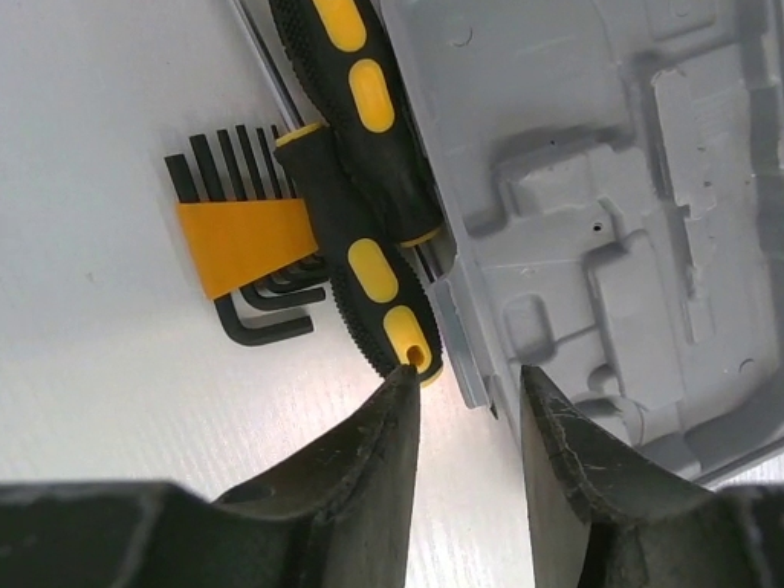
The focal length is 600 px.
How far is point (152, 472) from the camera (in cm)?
19.3
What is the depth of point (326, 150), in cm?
16.5
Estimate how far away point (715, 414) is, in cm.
23.2
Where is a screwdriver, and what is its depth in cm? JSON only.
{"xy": [330, 32], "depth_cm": 14.8}
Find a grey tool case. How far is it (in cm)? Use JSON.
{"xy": [677, 133], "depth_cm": 19.5}
